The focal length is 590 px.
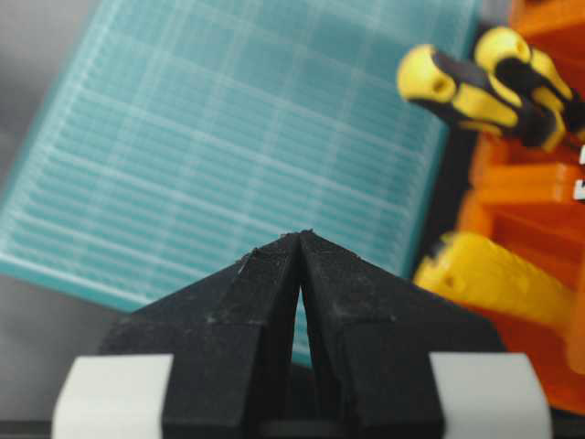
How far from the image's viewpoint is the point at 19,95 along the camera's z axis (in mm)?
401

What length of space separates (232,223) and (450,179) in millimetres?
178

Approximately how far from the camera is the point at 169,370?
2.96 inches

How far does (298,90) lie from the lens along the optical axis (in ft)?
1.465

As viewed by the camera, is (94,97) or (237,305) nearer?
(237,305)

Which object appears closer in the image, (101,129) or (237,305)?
(237,305)

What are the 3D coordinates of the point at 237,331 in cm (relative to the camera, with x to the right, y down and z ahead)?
(-0.7, 1.4, 8.2)

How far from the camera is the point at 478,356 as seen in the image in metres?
0.081

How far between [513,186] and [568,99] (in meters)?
0.062

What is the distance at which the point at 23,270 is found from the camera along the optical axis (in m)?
0.381

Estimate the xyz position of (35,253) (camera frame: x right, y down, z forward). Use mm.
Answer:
(-165, 17, 385)

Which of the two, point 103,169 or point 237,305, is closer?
point 237,305

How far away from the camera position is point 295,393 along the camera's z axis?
0.418 metres

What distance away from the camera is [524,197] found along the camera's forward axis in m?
0.287

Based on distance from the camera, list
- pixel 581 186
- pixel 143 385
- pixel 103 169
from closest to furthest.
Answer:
pixel 143 385 → pixel 581 186 → pixel 103 169

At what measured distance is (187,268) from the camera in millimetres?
409

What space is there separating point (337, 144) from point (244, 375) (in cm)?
38.4

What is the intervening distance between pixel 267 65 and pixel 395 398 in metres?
0.393

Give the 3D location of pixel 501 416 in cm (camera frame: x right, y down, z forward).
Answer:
(2.8, 2.5, 7.9)

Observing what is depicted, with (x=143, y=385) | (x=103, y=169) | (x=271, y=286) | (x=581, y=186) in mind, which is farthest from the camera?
(x=103, y=169)

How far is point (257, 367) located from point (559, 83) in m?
0.287

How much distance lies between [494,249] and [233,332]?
0.228 meters

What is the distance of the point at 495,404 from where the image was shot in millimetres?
79
